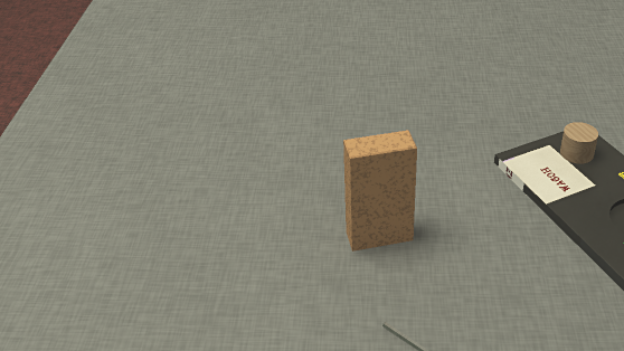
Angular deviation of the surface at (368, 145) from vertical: 90 degrees
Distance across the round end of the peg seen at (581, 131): 0.02m
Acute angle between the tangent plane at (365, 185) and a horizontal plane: 90 degrees
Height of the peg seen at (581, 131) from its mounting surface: 0.02m
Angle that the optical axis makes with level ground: 40 degrees
